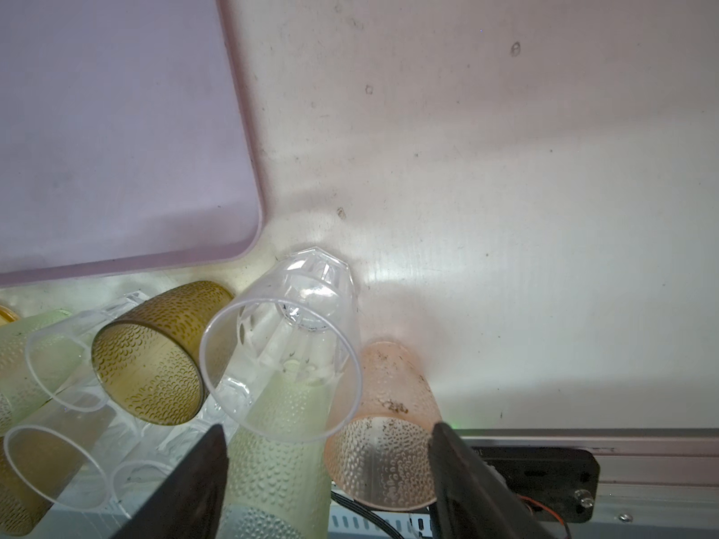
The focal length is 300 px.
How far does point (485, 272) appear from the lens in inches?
8.58

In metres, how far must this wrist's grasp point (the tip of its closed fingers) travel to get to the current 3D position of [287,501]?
0.09

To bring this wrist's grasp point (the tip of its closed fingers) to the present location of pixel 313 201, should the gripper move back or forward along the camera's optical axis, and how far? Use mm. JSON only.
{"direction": "forward", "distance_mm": 111}

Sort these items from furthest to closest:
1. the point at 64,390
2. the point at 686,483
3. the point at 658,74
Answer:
the point at 686,483
the point at 64,390
the point at 658,74

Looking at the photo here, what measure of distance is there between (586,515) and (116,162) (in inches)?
18.00

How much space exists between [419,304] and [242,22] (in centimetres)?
20.3

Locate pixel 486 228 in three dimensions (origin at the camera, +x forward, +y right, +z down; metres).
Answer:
(0.207, 0.081, -0.025)

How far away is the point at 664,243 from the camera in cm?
20.6

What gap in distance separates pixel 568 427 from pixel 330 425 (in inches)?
8.16

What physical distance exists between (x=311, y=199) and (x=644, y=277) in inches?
8.69

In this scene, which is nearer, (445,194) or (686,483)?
(445,194)

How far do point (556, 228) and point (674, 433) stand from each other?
0.19 metres

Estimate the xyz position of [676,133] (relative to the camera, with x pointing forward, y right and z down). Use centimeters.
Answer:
(18.5, 17.1, -7.0)

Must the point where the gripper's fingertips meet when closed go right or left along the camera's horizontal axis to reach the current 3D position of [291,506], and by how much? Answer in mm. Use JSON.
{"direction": "left", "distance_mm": 26}

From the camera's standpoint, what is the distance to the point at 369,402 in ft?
0.56

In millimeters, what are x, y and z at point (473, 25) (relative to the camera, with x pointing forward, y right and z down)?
(170, 60, -122)

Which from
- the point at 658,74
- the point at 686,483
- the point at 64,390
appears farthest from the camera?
the point at 686,483

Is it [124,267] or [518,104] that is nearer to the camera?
[518,104]

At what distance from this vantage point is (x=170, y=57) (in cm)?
17.6

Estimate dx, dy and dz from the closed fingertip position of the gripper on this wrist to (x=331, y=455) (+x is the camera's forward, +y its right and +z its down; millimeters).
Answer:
(82, -8, 51)

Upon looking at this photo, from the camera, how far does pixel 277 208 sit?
20.8 cm

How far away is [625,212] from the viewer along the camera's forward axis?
7.90 inches

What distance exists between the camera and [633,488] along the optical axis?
0.27 metres

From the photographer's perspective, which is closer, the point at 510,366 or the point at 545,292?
the point at 545,292

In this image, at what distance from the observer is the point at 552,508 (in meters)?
0.28

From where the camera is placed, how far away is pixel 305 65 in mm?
177

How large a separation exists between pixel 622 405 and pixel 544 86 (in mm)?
224
